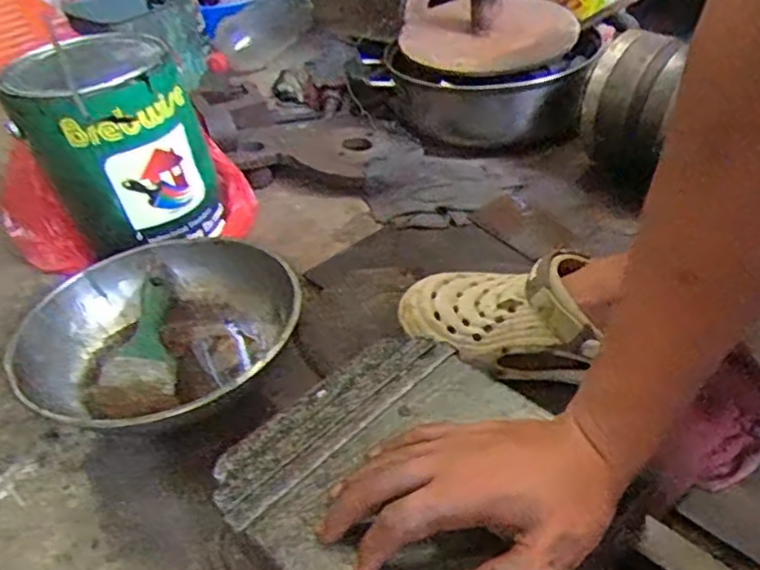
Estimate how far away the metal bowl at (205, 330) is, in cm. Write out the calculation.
Edges: (4, 373), (302, 299)
True size ≈ 29.8 cm
Apparent size = sqrt((302 - 4)^2 + (373 - 299)^2) = 307 px
Focal length ≈ 650 px
Depth = focal length * true size / apparent size = 650 * 29.8 / 307 = 63.1 cm
